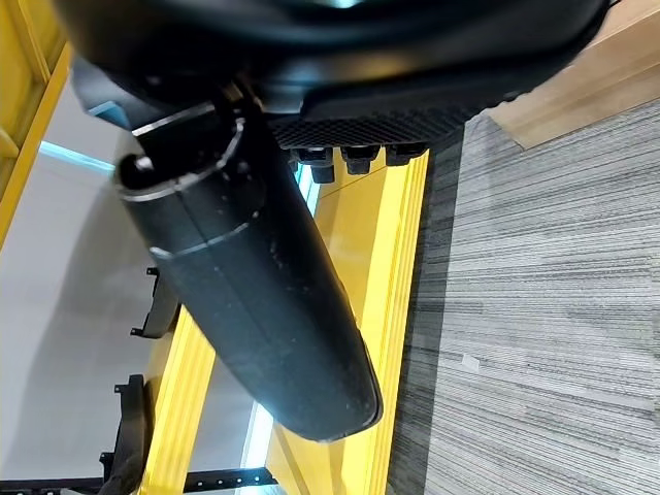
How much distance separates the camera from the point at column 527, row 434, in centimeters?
57.7 cm
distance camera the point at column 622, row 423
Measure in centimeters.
47.5 cm
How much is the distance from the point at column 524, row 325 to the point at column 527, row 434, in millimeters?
202 mm
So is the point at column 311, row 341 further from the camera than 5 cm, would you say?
Yes
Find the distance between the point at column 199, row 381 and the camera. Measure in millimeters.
327 mm
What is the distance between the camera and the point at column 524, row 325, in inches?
25.1 in
